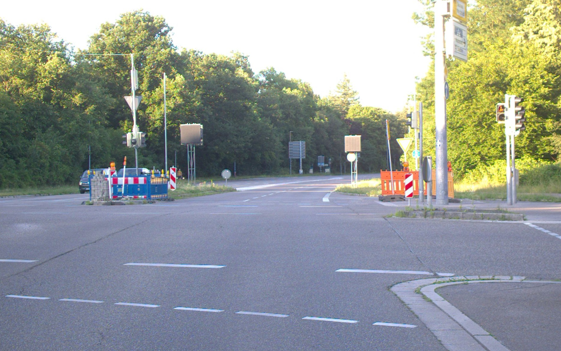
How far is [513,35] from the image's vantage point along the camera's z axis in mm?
74840

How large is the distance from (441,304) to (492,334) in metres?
1.72

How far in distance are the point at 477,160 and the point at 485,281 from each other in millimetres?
49558

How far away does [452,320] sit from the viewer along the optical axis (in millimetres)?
9524

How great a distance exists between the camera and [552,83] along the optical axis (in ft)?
200

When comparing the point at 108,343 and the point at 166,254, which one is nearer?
the point at 108,343

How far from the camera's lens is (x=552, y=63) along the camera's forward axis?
2424 inches

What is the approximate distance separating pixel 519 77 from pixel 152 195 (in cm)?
2901

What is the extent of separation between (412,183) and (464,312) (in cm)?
2317

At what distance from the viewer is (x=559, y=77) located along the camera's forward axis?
61.1 metres

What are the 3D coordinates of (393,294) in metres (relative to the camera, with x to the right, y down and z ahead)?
(1.23, 1.28, 11.28)

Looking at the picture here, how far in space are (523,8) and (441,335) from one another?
7094 cm

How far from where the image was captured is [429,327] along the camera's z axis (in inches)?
363

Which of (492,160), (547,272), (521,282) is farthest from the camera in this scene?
(492,160)

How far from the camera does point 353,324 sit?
928 centimetres

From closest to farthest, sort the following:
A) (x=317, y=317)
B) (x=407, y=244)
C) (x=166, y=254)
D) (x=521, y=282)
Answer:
(x=317, y=317), (x=521, y=282), (x=166, y=254), (x=407, y=244)

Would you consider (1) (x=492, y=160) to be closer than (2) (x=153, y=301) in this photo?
No

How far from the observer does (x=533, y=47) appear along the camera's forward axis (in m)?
65.2

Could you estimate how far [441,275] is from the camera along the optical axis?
12928mm

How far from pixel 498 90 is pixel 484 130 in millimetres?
2468

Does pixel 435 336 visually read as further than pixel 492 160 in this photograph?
No

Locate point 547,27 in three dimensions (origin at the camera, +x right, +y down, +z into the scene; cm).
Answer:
(1687, -926, 6531)

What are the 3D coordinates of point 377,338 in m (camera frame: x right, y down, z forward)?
(0.80, 1.33, 8.53)
